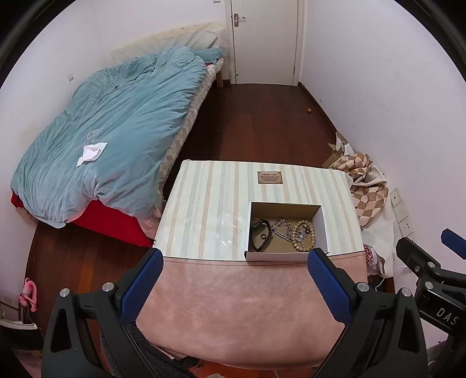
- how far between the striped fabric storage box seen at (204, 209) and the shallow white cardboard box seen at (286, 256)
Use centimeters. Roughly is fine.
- about 25 centimeters
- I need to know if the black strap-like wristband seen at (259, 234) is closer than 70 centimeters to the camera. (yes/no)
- yes
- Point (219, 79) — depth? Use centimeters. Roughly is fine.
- about 196 centimeters
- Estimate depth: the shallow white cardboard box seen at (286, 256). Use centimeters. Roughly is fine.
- about 35 centimeters
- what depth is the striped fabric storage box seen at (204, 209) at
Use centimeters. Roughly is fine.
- about 49 centimeters
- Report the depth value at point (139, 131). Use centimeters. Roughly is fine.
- about 50 centimeters
